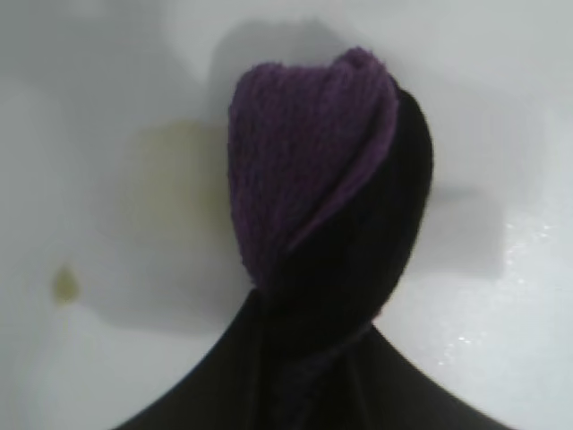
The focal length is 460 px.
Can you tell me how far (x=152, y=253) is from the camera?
5.36 inches

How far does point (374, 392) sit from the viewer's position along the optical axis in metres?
0.072

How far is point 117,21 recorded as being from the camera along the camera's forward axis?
0.122m

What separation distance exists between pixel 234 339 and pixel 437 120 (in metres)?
0.077

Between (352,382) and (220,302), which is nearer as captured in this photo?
(352,382)

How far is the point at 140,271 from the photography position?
5.42 inches

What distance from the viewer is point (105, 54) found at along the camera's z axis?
124 millimetres

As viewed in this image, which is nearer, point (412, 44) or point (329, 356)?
point (329, 356)

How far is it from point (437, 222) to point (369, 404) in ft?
0.234

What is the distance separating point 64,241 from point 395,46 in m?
0.109

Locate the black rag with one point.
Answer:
(327, 179)

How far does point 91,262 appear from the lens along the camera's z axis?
5.44 inches

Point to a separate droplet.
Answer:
[65, 283]

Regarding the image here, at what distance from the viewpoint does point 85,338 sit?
0.144 metres

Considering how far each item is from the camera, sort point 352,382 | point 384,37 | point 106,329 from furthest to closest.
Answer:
point 106,329 → point 384,37 → point 352,382

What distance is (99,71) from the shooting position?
12.5cm

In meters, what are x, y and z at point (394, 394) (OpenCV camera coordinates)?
(0.016, 0.030, 0.072)

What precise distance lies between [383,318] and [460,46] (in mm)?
78

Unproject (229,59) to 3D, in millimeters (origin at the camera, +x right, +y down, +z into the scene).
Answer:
(-16, -39, 123)
